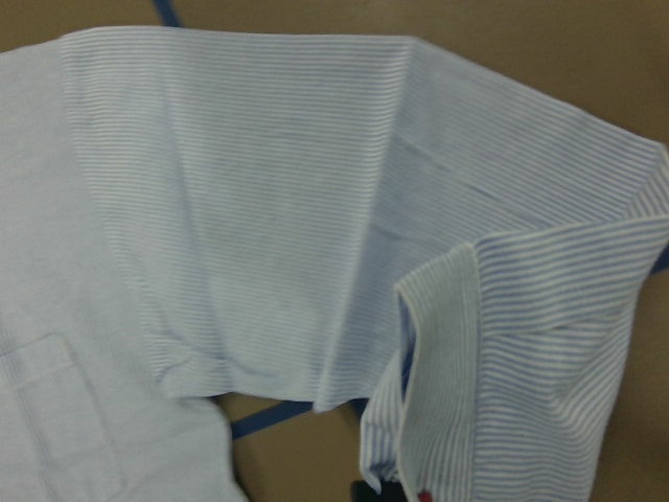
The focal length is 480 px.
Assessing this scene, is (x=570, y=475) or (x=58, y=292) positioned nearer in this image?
(x=570, y=475)

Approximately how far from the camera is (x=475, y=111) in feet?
0.76

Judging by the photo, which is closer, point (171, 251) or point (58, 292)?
point (171, 251)

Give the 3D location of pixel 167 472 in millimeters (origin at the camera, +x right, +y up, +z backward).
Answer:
(-102, -135, -292)

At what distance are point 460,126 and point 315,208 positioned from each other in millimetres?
84

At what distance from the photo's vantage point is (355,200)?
0.815 ft

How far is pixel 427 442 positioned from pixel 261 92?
190 millimetres

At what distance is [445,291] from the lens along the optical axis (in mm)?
201

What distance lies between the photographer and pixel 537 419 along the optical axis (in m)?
0.21

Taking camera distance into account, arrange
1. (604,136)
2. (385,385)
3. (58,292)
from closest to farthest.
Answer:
(385,385) < (604,136) < (58,292)

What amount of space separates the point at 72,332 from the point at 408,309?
8.95 inches

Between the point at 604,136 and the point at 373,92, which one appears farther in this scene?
the point at 373,92

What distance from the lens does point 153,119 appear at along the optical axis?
27.7 cm

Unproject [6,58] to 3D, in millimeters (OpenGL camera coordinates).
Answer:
(-205, 120, -300)

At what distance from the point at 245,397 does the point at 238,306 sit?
5.3 centimetres

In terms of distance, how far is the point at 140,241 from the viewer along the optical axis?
0.29 metres

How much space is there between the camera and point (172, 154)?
27.6 cm

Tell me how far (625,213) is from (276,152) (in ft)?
0.56

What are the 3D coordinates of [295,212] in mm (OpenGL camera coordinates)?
(-22, 20, -259)

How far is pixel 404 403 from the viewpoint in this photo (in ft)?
0.58

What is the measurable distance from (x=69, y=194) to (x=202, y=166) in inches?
3.62

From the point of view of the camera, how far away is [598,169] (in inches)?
8.62

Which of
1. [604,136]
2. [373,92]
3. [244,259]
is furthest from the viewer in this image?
[244,259]
